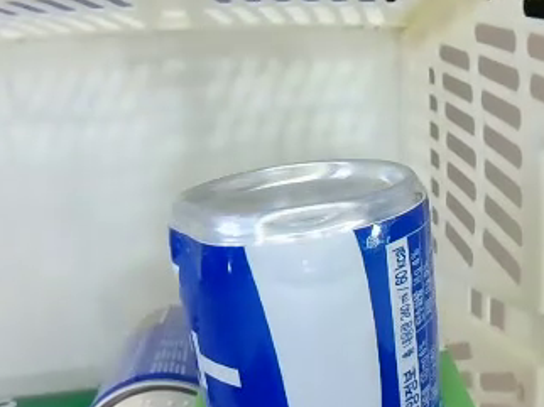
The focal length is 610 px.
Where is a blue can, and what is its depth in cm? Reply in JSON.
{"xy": [313, 363], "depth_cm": 10.1}
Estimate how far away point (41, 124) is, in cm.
26.6
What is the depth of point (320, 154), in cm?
27.9
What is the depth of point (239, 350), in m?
0.103
